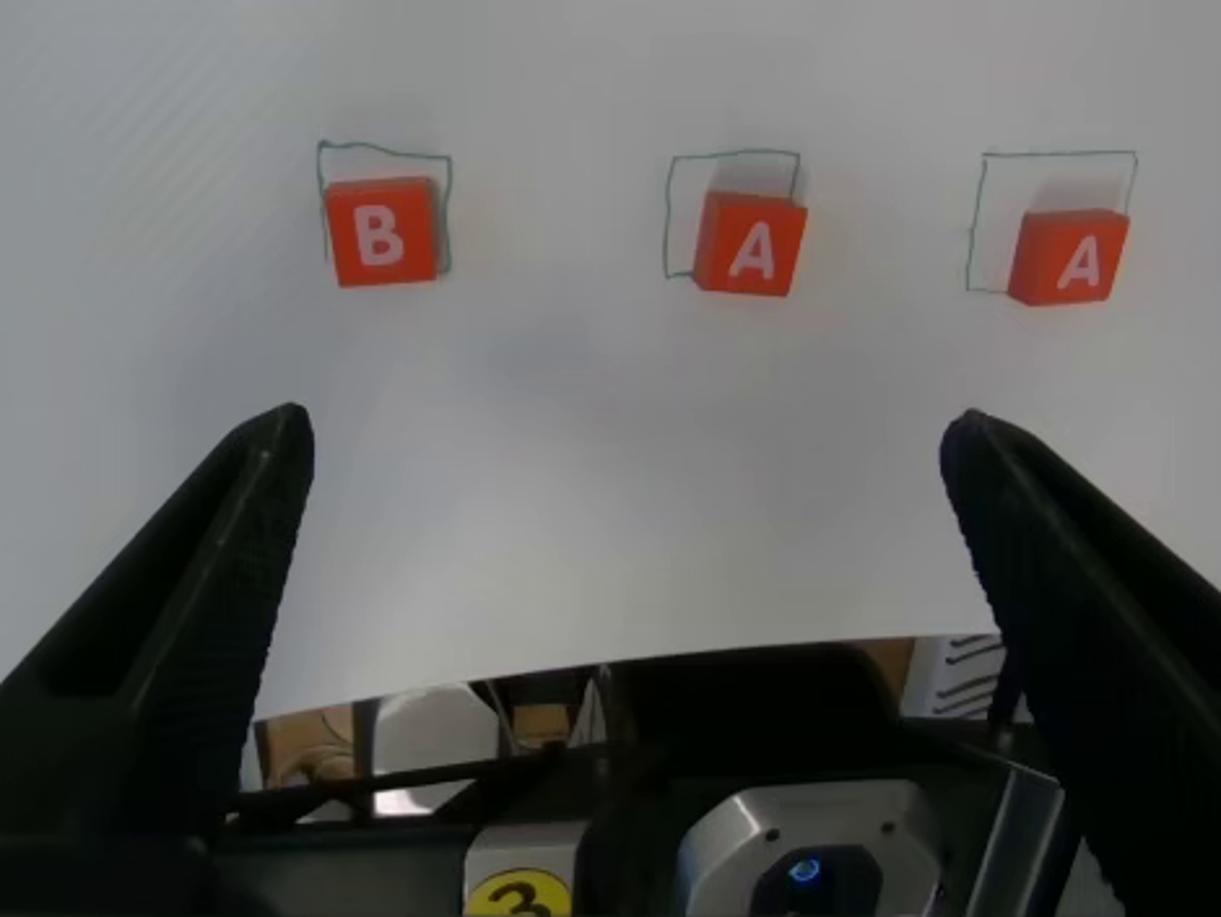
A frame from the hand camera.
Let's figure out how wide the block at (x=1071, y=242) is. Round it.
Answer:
3 centimeters
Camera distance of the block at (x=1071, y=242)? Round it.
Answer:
28 centimeters
